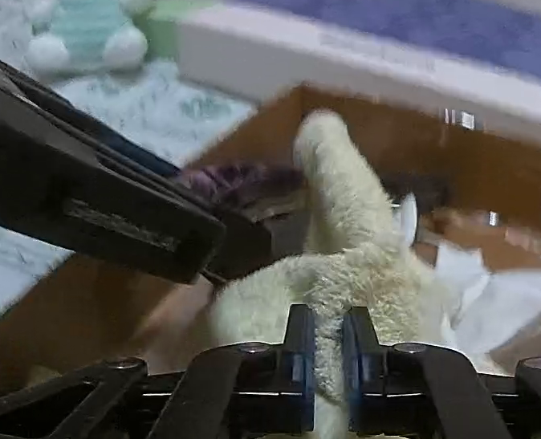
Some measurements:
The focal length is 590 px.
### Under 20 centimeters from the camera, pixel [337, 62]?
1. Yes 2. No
2.

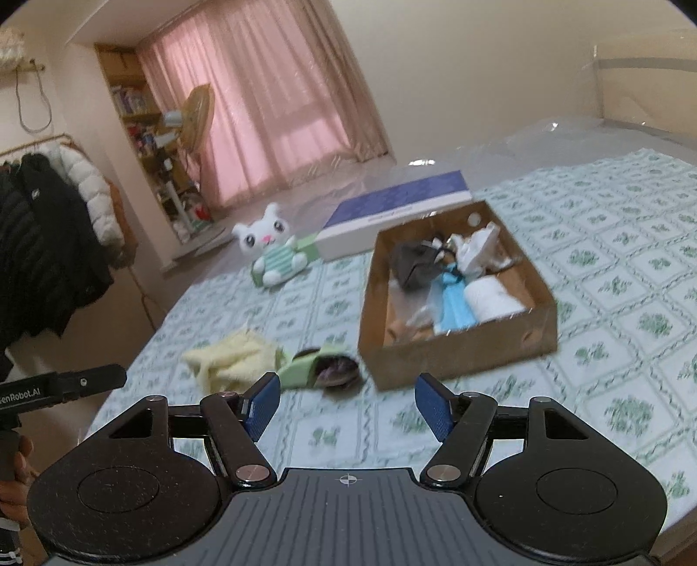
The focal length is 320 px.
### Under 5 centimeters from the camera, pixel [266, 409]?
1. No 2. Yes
1.

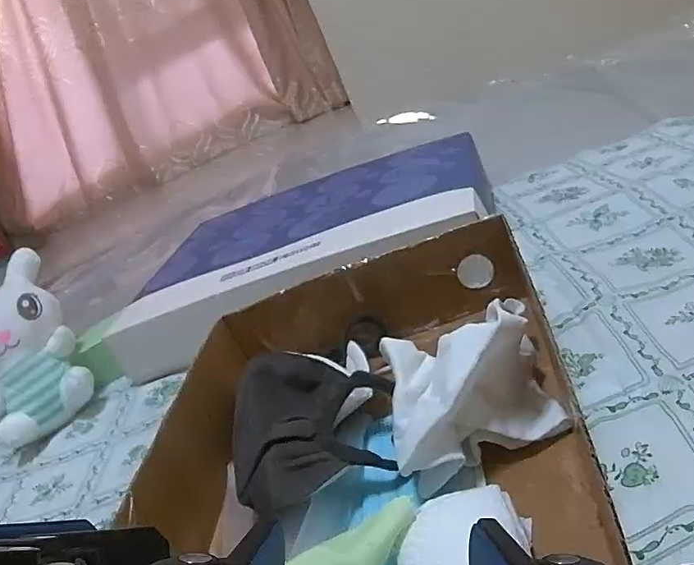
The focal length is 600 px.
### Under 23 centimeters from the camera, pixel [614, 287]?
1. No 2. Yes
1.

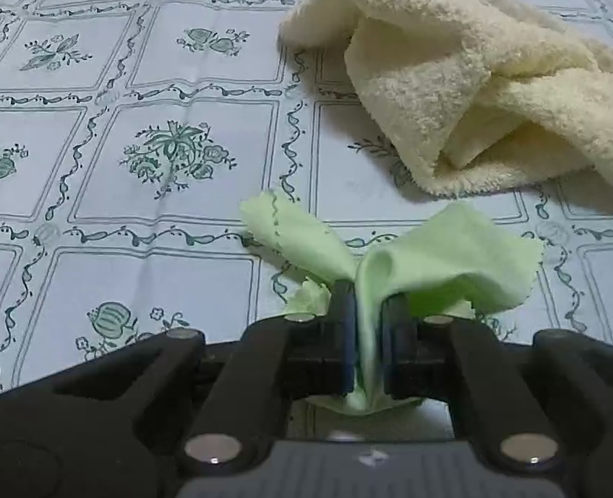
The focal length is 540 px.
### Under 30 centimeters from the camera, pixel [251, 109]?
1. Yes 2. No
1.

